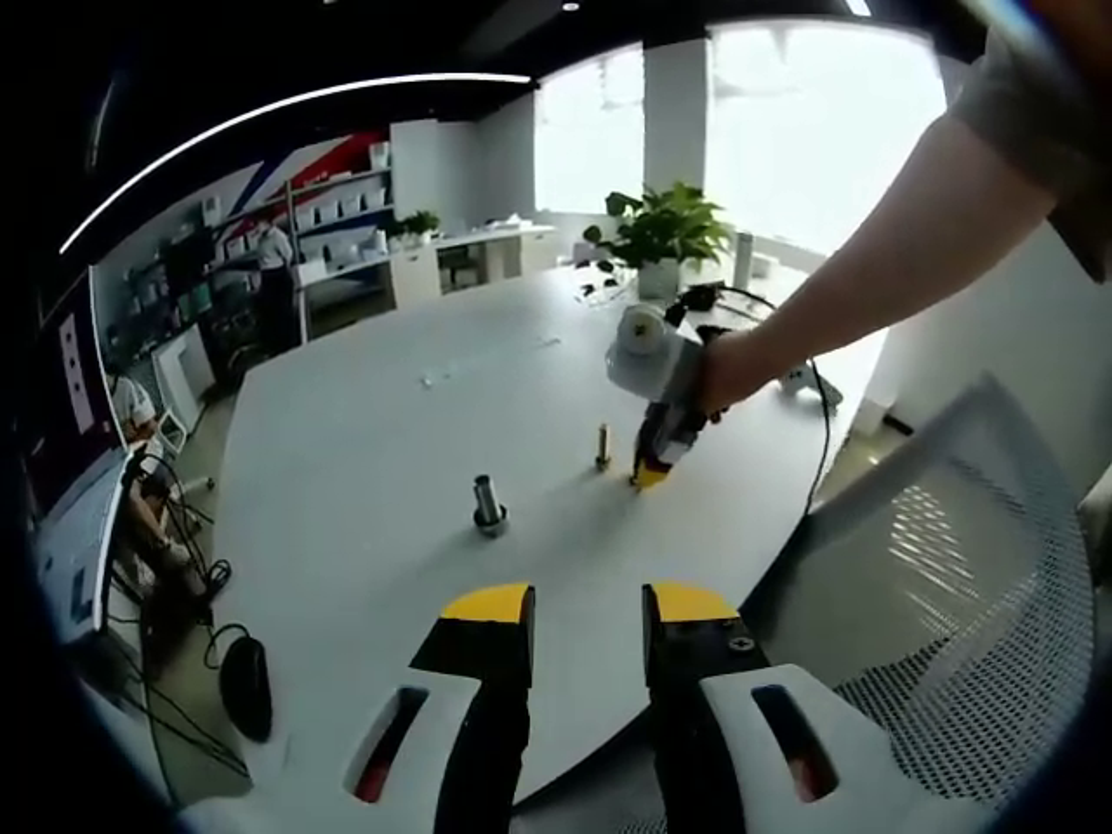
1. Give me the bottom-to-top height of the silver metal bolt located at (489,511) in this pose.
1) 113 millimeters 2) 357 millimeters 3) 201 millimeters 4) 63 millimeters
4
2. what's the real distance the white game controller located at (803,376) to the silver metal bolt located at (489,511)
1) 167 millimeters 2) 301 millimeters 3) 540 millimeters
3
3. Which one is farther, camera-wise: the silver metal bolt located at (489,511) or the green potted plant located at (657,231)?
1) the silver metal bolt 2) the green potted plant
2
